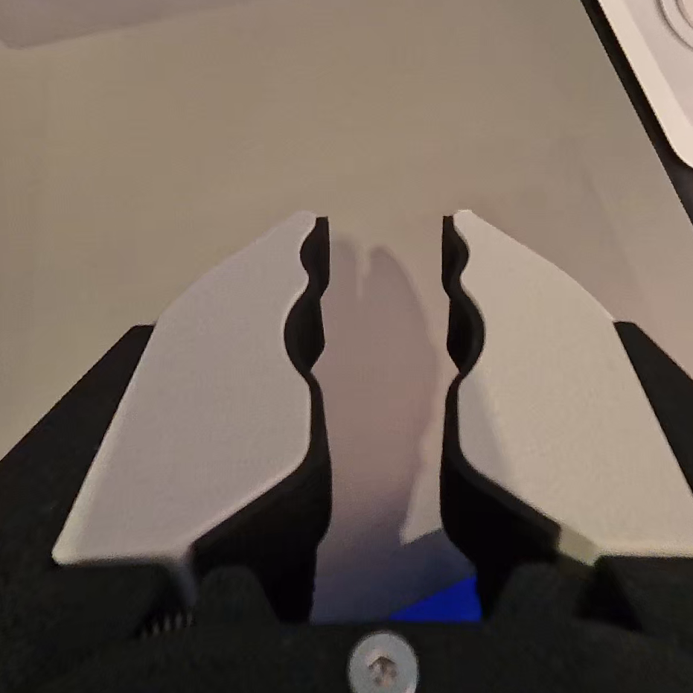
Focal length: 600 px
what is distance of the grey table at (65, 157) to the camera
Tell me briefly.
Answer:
312 mm.
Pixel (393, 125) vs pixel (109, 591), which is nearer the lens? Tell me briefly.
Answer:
Pixel (109, 591) is closer.
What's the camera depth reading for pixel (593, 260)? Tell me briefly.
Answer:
Somewhere near 349 mm.
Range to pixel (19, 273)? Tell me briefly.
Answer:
Around 306 mm.
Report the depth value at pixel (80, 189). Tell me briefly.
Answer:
It's roughly 312 mm from the lens.
